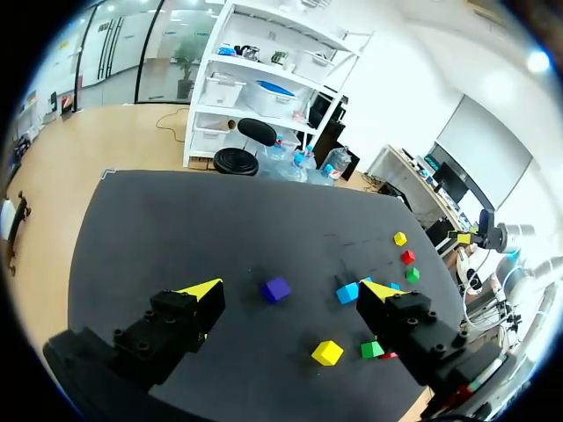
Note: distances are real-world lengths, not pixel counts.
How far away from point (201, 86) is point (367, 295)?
145.4 cm

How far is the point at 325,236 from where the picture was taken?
0.420 metres

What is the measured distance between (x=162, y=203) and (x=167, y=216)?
0.117 ft

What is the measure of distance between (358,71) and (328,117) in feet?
3.281

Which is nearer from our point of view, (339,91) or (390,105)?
(339,91)

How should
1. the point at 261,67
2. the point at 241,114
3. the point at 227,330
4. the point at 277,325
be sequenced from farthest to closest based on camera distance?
1. the point at 241,114
2. the point at 261,67
3. the point at 277,325
4. the point at 227,330

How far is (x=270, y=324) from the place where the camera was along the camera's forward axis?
0.240 metres

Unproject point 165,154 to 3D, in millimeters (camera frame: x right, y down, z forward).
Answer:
(-1209, -589, 1436)

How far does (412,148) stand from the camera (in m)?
2.664

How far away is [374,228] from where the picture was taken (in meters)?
0.537

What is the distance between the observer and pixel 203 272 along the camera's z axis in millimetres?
252

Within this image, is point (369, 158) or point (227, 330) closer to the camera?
point (227, 330)

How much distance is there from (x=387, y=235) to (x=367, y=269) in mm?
210

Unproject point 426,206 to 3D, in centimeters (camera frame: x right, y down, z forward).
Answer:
(240.2, -15.4, 263.3)

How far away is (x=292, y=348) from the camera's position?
224 millimetres

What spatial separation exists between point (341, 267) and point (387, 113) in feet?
8.927

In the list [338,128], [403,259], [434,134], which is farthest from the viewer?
[434,134]

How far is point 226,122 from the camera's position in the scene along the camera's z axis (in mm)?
1247

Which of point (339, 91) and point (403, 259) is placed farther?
point (339, 91)

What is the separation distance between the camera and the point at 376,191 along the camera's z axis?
2.741 metres

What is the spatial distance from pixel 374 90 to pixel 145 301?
109.50 inches

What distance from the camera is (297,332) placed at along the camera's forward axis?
0.806ft

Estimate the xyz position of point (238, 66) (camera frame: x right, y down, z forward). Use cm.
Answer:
(-46.1, -133.4, 121.9)
